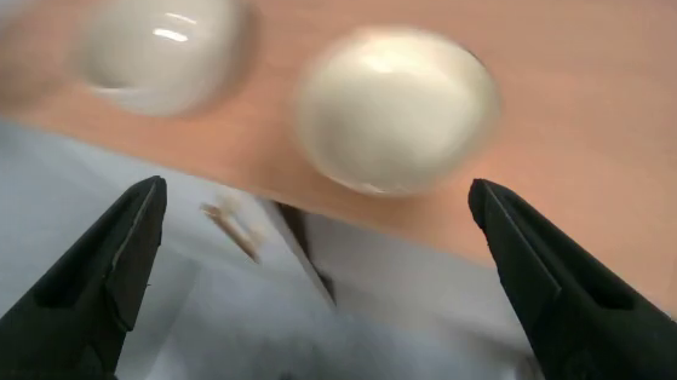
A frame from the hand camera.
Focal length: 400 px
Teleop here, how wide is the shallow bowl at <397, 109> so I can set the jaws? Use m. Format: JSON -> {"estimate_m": 0.138}
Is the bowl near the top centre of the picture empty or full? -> It looks empty
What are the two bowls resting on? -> A wooden countertop
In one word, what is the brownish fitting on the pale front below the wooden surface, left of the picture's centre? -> Handle
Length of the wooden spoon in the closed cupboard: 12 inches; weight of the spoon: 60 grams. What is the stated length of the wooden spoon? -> 12 inches
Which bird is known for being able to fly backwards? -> The hummingbird
